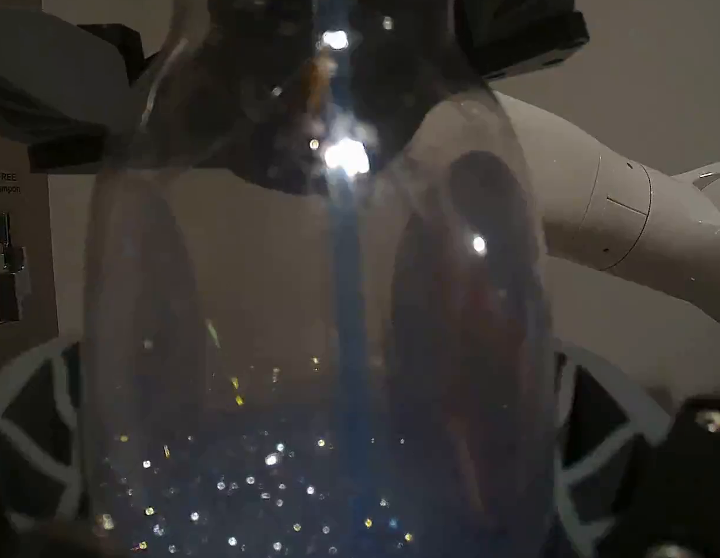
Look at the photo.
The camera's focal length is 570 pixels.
the spot at pixel (655, 328) depth (from camera) (m): 0.668
the spot at pixel (5, 315) camera distance (m): 0.390
d(the spot at pixel (235, 471), the spot at pixel (214, 443)) (m): 0.004
the spot at pixel (631, 546) compared to the spot at pixel (21, 155), nearer: spot at pixel (631, 546)
